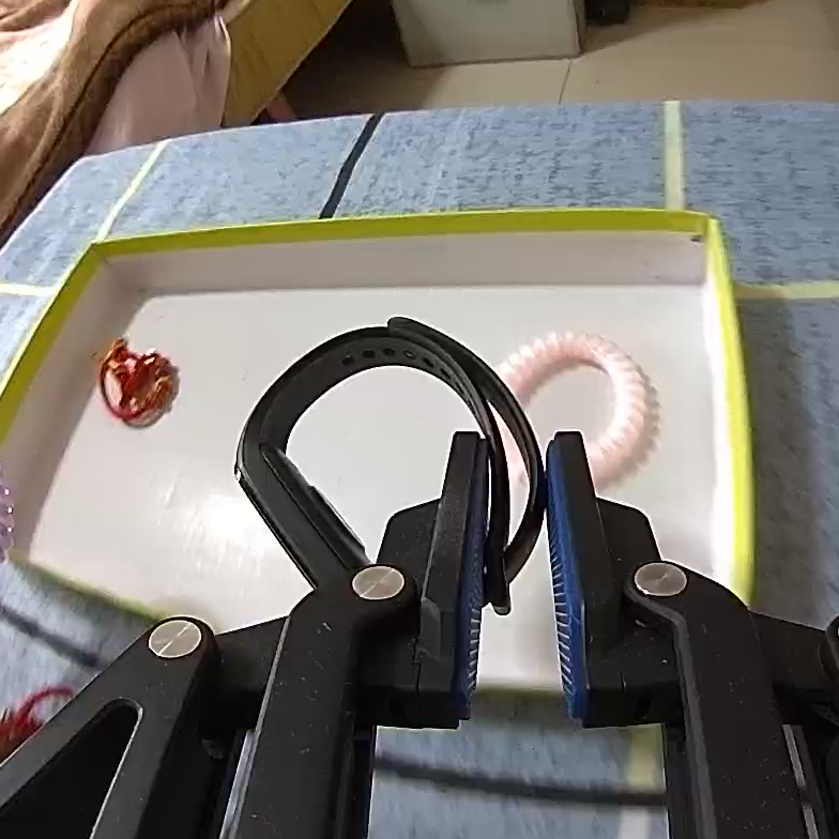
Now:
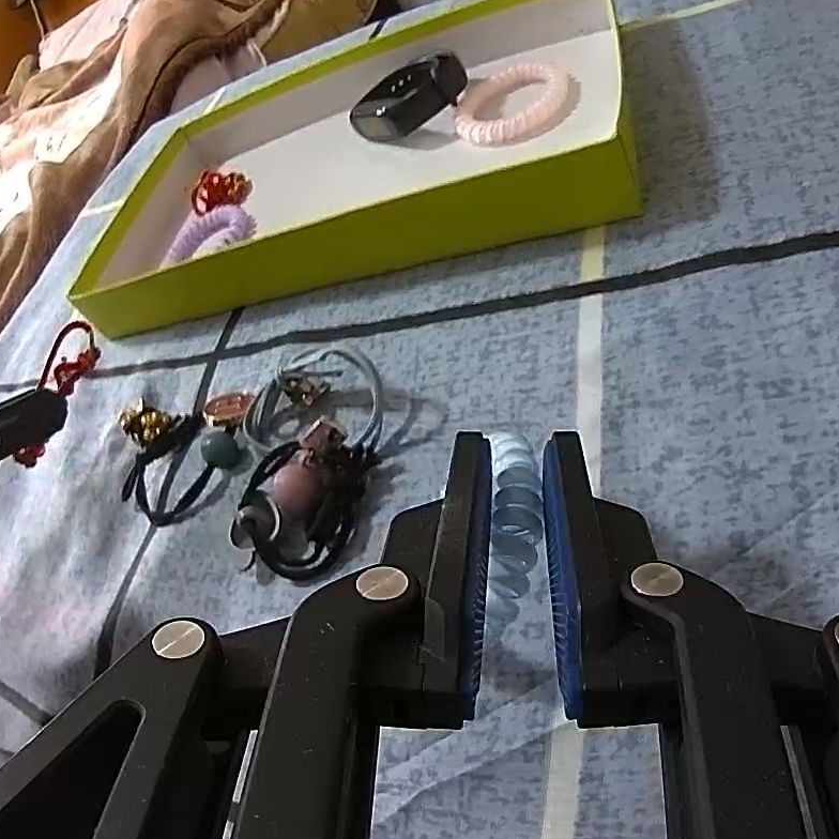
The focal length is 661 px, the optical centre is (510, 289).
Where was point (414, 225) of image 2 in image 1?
hidden
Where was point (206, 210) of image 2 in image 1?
[116, 405]
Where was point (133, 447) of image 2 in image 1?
hidden
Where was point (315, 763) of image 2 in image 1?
on the gripper
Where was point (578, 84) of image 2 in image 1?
[651, 402]
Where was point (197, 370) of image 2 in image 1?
hidden
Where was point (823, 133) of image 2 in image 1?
out of view
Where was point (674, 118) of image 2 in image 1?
[775, 521]
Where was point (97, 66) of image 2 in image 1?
out of view
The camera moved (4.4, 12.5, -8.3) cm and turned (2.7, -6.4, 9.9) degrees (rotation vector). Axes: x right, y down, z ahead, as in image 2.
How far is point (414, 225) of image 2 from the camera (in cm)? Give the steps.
Same point in image 1: hidden, so can't triangulate
Depth ≈ 22.1 cm
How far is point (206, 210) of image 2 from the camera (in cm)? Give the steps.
Same point in image 1: (116, 405)
Lens distortion: too large to triangulate
Depth ≈ 32.9 cm
